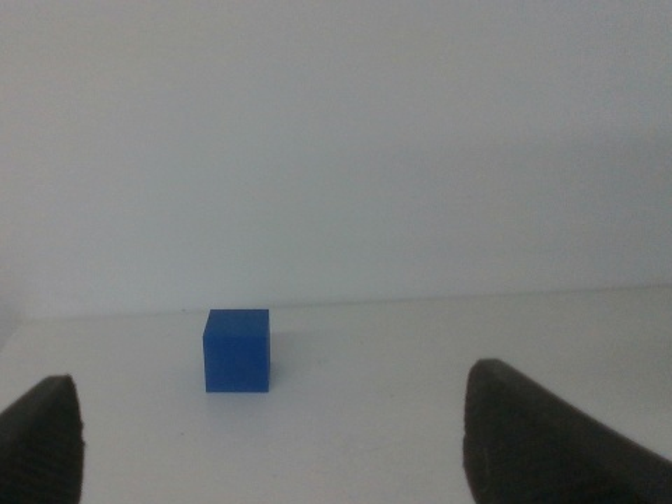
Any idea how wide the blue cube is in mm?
52
